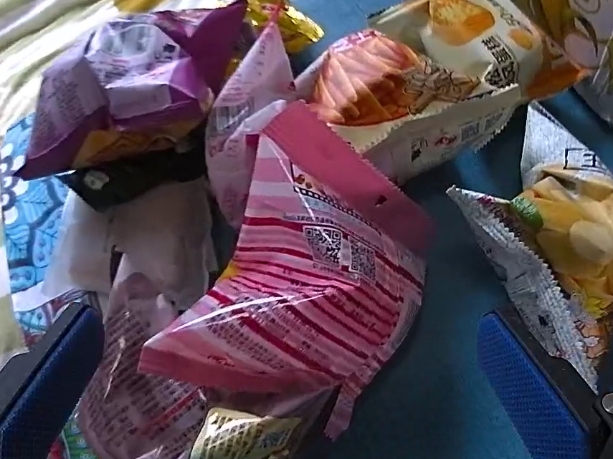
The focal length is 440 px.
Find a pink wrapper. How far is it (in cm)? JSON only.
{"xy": [314, 302], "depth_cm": 14.8}
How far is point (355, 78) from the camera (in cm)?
20.6
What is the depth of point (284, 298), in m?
0.149
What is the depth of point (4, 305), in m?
0.481
